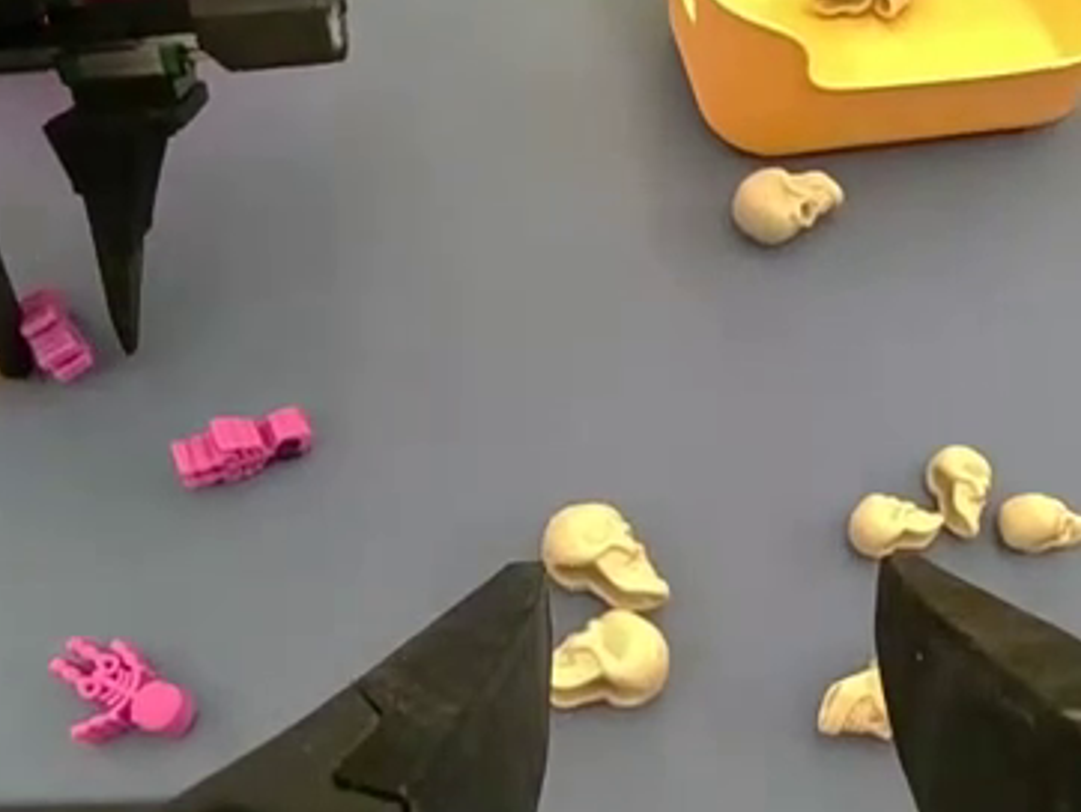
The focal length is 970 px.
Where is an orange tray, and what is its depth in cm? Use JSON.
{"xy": [897, 85], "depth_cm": 29.1}
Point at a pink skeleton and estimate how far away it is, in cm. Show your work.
Position in the image: (114, 679)
Opposite edges: (118, 639), (125, 728)
Size in the image = √((125 − 118)² + (728 − 639)²) = 89 px
Actual size ≈ 2.1 cm
Distance = focal length × actual size ÷ size in the image = 970 × 2.1 ÷ 89 = 22.9 cm
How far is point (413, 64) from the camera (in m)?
0.34
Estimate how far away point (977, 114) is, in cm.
31.5
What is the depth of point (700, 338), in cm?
28.8
